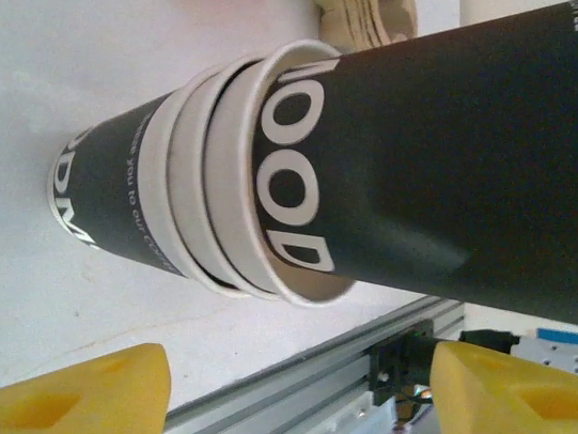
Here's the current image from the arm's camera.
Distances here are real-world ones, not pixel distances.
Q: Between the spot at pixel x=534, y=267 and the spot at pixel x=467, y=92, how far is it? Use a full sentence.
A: The spot at pixel x=467, y=92 and the spot at pixel x=534, y=267 are 3.6 centimeters apart.
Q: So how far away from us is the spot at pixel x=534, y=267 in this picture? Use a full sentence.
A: The spot at pixel x=534, y=267 lies at roughly 7.9 centimeters from the camera.
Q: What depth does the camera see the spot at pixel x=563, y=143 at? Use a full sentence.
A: The spot at pixel x=563, y=143 lies at roughly 7.1 centimeters from the camera.
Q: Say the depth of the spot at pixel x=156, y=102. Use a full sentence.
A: Relative to the camera, the spot at pixel x=156, y=102 sits at a depth of 15.0 centimeters.
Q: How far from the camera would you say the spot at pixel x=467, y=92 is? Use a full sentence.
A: From the viewpoint of this photo, the spot at pixel x=467, y=92 is 8.0 centimeters away.
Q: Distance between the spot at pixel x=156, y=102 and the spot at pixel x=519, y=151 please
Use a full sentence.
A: Measured point to point, the spot at pixel x=156, y=102 and the spot at pixel x=519, y=151 are 12.0 centimeters apart.
